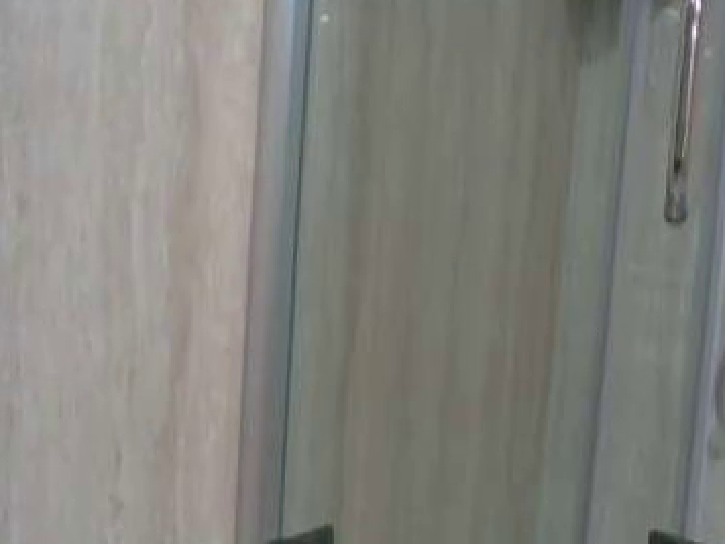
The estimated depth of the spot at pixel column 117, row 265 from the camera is 69.2 centimetres.
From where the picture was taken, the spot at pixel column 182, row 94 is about 72.6 centimetres away.
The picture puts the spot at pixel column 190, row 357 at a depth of 75.6 centimetres.
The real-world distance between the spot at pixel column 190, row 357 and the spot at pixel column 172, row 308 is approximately 4.7 centimetres.
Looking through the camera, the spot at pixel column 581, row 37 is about 130.1 centimetres away.
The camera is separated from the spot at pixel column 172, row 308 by 73.6 centimetres.
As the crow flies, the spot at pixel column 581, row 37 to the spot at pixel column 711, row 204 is 35.7 centimetres.
